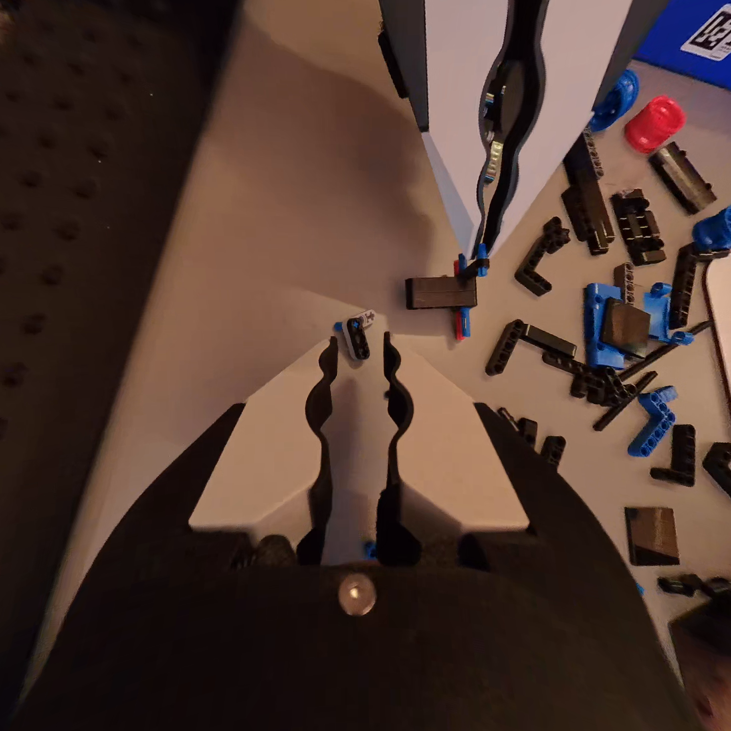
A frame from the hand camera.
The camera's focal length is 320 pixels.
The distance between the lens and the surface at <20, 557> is 4.8 inches.
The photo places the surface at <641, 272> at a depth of 9.3 inches.
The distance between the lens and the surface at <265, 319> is 7.0 inches.
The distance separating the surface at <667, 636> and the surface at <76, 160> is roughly 15.9 inches.
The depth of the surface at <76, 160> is 6.0 inches.
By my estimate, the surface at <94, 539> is 5.6 inches from the camera.
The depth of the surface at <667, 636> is 7.4 inches.
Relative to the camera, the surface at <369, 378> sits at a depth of 7.2 inches.
